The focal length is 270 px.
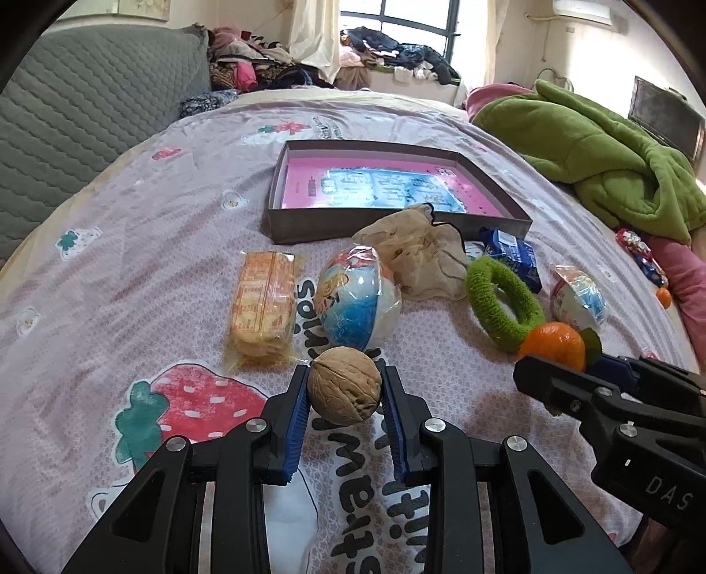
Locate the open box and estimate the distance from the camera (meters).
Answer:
(324, 224), 0.238 meters

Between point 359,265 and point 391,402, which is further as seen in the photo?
point 359,265

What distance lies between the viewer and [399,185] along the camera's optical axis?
0.335 meters

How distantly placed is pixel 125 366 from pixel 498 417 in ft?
0.784

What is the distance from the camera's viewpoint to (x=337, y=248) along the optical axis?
23.7cm

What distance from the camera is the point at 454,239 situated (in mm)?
208

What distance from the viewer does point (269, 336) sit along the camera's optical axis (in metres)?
0.147

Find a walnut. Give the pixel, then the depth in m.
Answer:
(344,385), 0.097 m

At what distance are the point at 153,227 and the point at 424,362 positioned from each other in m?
0.297

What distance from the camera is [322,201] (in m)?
0.291

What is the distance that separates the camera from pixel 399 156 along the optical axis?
1.304 ft

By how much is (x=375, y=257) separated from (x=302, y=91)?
1478 mm

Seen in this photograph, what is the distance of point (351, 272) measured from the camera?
152 millimetres

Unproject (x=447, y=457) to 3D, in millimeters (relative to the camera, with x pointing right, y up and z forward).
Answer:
(27, -43, 63)

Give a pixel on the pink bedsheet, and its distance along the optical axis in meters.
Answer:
(132, 247), 0.213 meters

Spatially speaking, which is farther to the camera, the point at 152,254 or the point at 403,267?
the point at 152,254

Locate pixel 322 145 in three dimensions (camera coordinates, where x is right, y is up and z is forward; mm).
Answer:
(-41, 246, 377)

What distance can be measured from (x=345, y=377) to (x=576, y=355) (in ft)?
0.359

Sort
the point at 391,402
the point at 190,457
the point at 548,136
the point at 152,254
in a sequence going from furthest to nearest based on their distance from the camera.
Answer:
the point at 548,136 > the point at 152,254 > the point at 391,402 > the point at 190,457

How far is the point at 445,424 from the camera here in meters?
0.077
